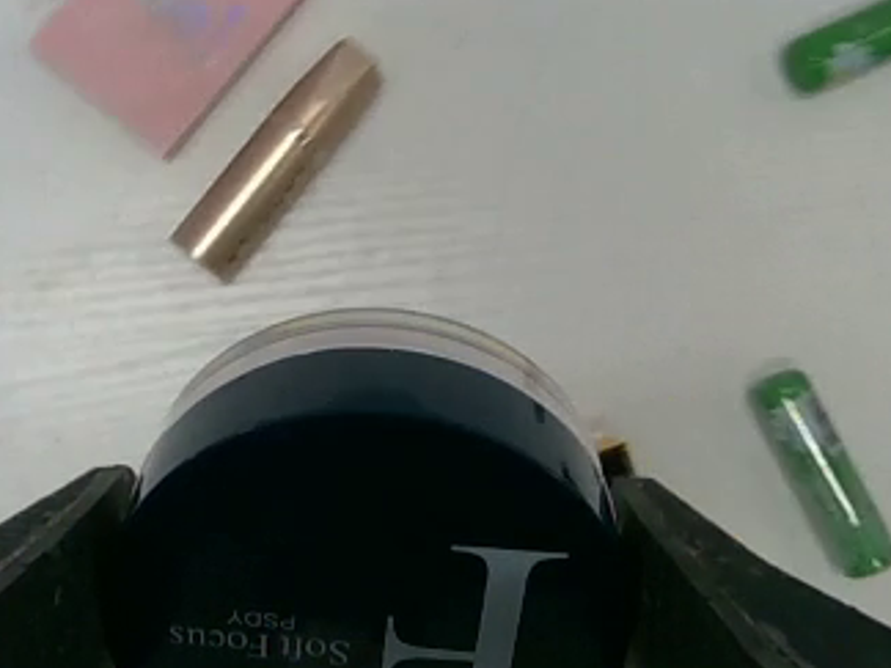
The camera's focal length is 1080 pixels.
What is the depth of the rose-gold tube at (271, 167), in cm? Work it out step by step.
Real span ≈ 7.9 cm
Endpoints: (194, 263), (364, 53)
Apparent span = √((364 − 194)² + (263 − 53)²) = 270 px
Distance = focal length × real span / apparent span = 1080 × 7.9 / 270 = 31.6 cm
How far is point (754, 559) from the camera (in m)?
0.110
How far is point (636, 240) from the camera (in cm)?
34.3
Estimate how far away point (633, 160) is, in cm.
34.3
